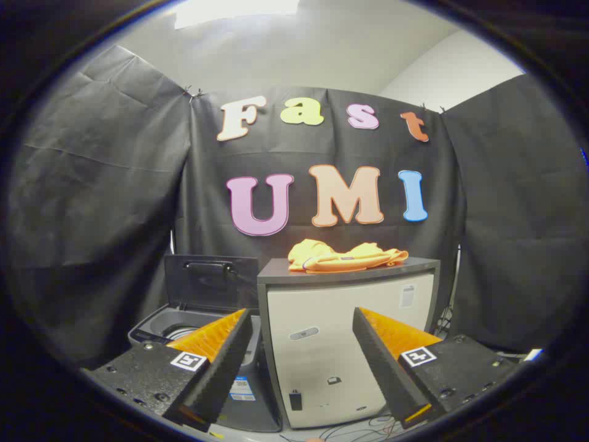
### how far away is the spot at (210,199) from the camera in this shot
Around 0.887 m

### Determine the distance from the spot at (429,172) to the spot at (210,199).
Around 1.144 m

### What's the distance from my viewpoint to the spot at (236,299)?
Around 0.592 m

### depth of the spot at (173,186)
Around 0.837 m

